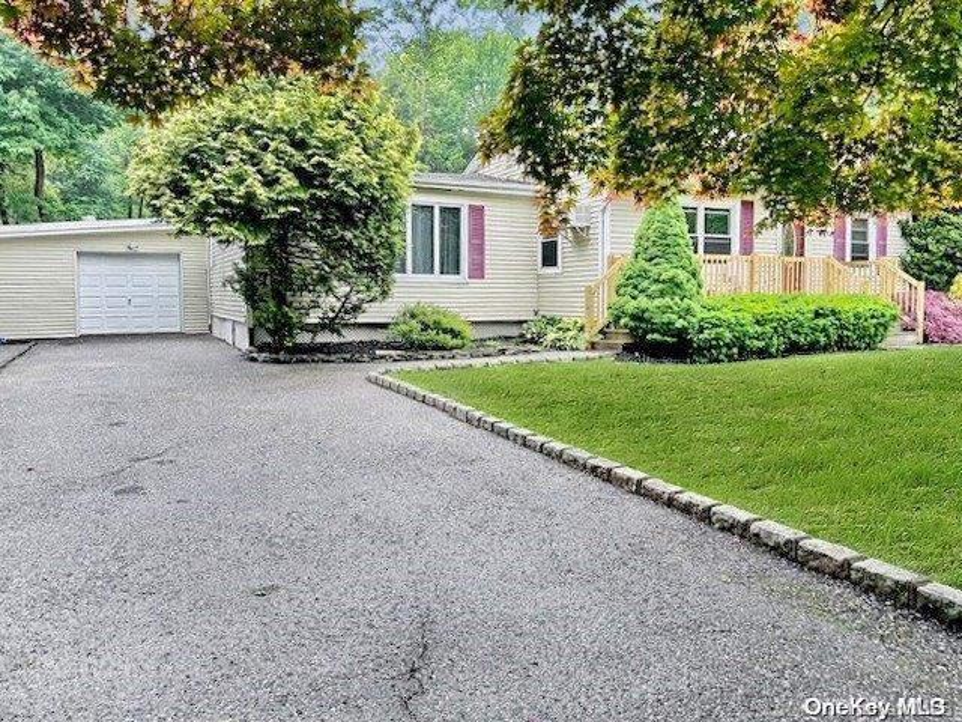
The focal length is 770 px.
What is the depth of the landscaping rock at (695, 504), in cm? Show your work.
Endpoints: (674, 497), (710, 512)
Physical size ≈ 22.9 cm
Size in the image = √((710 − 674)² + (512 − 497)²) = 39 px
Distance from the camera = focal length × physical size ÷ size in the image = 770 × 22.9 ÷ 39 = 452.1 cm
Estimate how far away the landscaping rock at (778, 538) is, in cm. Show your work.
Endpoints: (750, 526), (797, 545)
Physical size ≈ 25.4 cm
Size in the image = √((797 − 750)² + (545 − 526)²) = 51 px
Distance from the camera = focal length × physical size ÷ size in the image = 770 × 25.4 ÷ 51 = 383.5 cm
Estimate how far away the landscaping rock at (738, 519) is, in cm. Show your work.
Endpoints: (710, 512), (750, 526)
Physical size ≈ 23.1 cm
Size in the image = √((750 − 710)² + (526 − 512)²) = 42 px
Distance from the camera = focal length × physical size ÷ size in the image = 770 × 23.1 ÷ 42 = 423.5 cm
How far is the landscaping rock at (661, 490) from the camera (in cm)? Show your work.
Endpoints: (641, 483), (675, 495)
Physical size ≈ 22.6 cm
Size in the image = √((675 − 641)² + (495 − 483)²) = 36 px
Distance from the camera = focal length × physical size ÷ size in the image = 770 × 22.6 ÷ 36 = 483.4 cm
